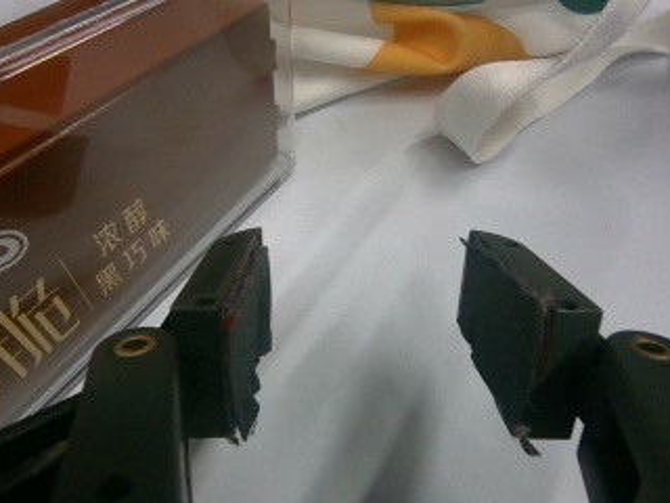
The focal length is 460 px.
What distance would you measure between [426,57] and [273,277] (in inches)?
4.42

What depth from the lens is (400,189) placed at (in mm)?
169

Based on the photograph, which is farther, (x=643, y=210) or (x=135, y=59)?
(x=643, y=210)

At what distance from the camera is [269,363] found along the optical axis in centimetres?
12.4

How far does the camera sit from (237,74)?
4.96 inches

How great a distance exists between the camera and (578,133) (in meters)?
0.20

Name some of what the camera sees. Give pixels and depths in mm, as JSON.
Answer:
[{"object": "brown Oreo box", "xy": [36, 210], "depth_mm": 88}, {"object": "strap", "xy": [516, 84], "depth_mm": 138}]

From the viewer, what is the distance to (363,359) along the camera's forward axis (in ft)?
0.41

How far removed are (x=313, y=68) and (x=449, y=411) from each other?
14.2cm

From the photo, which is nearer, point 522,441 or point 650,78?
point 522,441

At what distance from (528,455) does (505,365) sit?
4.4cm

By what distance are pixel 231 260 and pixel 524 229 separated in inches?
4.44

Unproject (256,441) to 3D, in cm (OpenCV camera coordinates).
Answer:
(-1.9, 4.6, 11.1)

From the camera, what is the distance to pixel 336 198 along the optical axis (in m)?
0.17

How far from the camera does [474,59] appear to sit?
19.1 centimetres

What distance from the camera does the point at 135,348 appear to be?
67mm

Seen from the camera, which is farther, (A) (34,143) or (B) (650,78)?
(B) (650,78)

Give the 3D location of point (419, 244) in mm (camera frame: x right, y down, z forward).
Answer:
(28, -2, 153)
